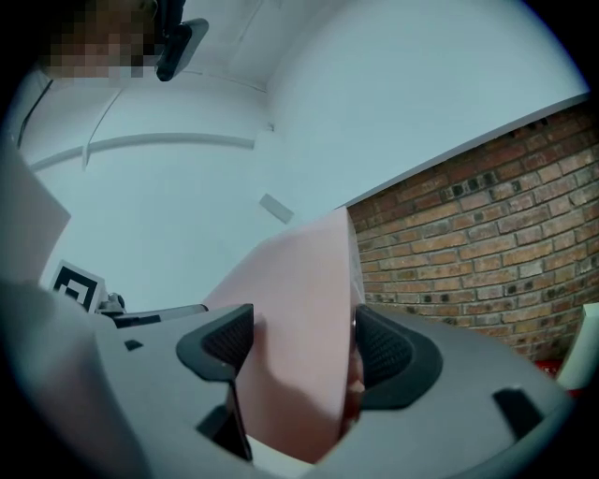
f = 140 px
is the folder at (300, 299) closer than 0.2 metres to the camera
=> yes
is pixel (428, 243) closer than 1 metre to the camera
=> yes
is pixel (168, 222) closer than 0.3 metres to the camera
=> no
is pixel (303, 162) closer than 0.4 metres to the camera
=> no
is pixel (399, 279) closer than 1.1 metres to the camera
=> yes
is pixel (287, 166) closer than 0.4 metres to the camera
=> no
